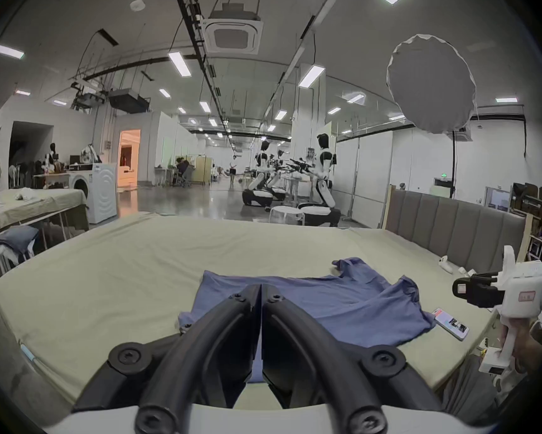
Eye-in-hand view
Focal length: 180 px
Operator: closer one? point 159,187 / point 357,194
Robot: Point 357,194.
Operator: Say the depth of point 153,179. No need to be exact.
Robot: About 6.1 m.
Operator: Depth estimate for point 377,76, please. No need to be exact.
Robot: About 4.7 m.
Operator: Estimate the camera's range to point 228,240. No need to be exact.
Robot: About 0.8 m.
